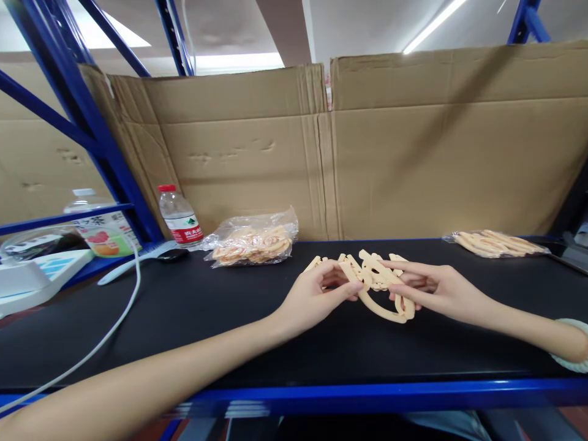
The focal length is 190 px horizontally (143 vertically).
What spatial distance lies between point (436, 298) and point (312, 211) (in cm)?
40.1

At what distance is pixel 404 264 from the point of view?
224 millimetres

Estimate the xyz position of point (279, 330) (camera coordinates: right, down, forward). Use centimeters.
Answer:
(-1.2, 14.7, 20.2)

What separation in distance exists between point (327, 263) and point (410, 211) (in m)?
0.362

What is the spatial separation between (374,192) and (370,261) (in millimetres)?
299

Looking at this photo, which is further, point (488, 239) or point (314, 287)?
point (488, 239)

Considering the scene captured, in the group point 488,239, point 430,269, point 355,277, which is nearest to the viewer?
point 430,269

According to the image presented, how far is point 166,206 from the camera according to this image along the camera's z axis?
0.540m

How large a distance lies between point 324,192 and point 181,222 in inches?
14.58

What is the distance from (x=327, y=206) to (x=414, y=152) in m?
0.271

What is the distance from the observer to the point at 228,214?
1.998ft

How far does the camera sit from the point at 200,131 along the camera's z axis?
533mm

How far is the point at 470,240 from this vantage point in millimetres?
429

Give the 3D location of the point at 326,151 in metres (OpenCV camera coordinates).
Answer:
(0.081, -0.223, 0.469)

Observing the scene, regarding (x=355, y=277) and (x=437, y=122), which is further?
(x=437, y=122)

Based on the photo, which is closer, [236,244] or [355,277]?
[355,277]

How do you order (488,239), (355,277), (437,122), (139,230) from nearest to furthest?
(355,277), (437,122), (488,239), (139,230)

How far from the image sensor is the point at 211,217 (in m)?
0.627

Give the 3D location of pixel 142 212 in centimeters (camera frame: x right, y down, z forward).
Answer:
(-38.4, -2.8, 59.9)

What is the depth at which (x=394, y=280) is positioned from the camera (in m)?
0.238

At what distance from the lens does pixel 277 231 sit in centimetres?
51.7

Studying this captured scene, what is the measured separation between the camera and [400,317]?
0.233 metres

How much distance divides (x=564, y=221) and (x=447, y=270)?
60.1 cm
